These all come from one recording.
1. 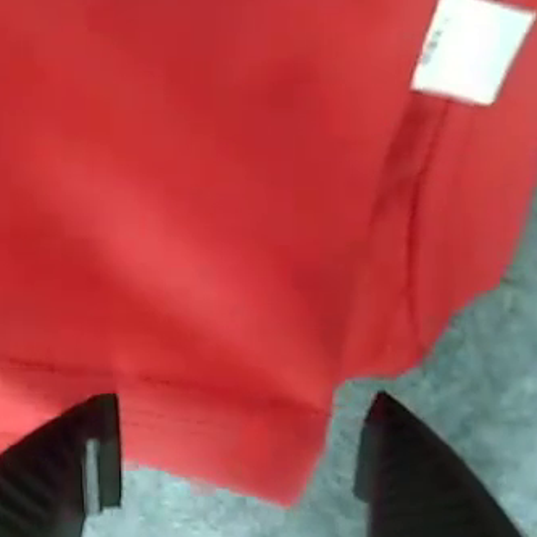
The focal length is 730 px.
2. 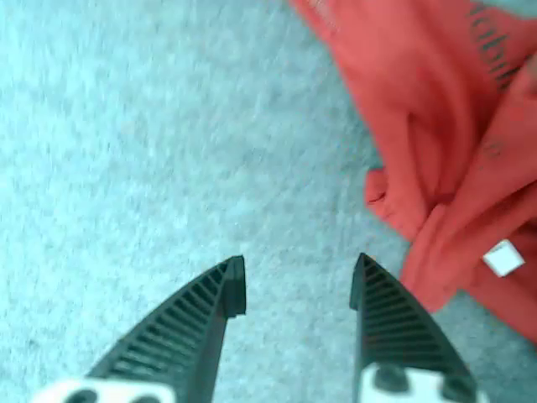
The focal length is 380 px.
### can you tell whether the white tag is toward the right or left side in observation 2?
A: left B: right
B

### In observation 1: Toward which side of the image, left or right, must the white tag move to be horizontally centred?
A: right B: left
B

